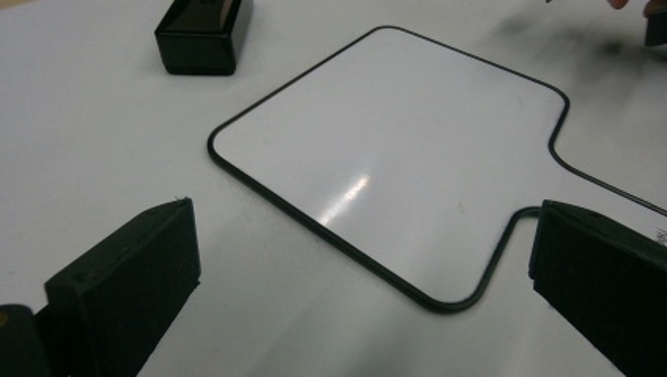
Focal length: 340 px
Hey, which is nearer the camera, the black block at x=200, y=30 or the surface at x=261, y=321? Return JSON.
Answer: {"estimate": "surface at x=261, y=321"}
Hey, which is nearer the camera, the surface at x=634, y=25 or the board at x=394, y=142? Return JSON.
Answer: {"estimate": "board at x=394, y=142"}
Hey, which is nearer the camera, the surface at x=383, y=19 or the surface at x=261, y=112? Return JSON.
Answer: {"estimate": "surface at x=261, y=112"}
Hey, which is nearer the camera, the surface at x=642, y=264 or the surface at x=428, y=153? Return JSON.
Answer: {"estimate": "surface at x=642, y=264"}
